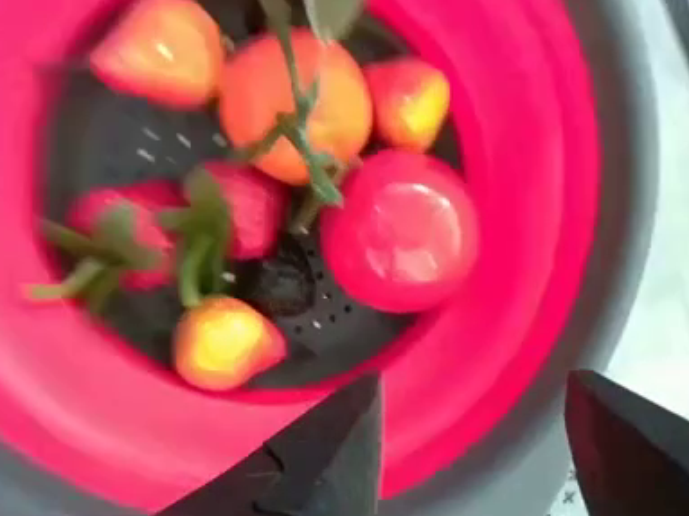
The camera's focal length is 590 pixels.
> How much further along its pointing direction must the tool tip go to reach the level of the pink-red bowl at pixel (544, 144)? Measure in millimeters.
The pink-red bowl at pixel (544, 144): 103 mm.
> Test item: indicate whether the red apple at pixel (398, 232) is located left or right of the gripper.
I'd say left.
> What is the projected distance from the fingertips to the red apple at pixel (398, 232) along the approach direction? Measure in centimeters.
8.5 cm from the fingertips.
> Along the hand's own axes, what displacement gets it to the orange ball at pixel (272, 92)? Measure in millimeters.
It's 56 mm to the left, 53 mm up and 79 mm forward in the gripper's frame.
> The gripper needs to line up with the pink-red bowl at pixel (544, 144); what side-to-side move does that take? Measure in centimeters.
About 2.6 cm to the right, I think.
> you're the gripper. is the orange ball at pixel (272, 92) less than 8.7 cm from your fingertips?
no
